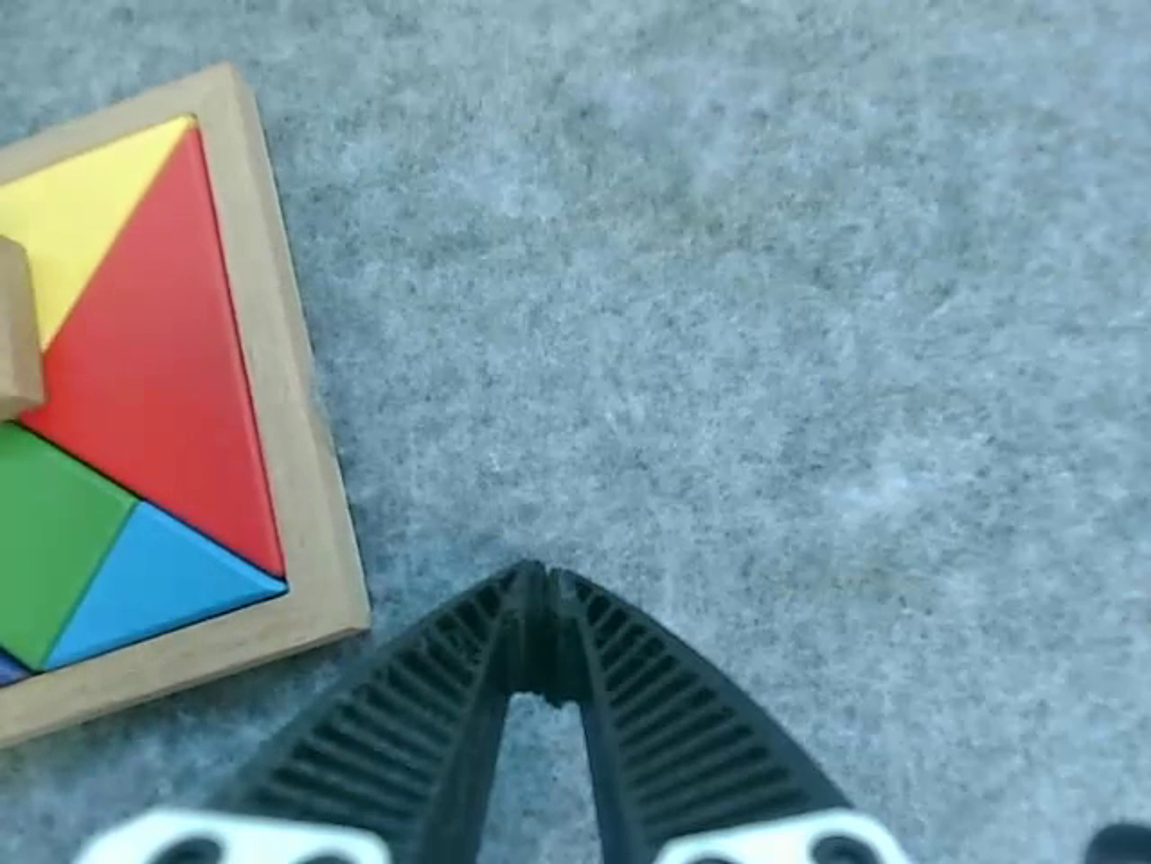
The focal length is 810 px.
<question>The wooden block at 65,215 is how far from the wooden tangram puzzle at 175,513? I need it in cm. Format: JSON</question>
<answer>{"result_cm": 7.1}</answer>
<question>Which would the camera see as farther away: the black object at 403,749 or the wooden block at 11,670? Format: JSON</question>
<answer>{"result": "wooden block"}</answer>
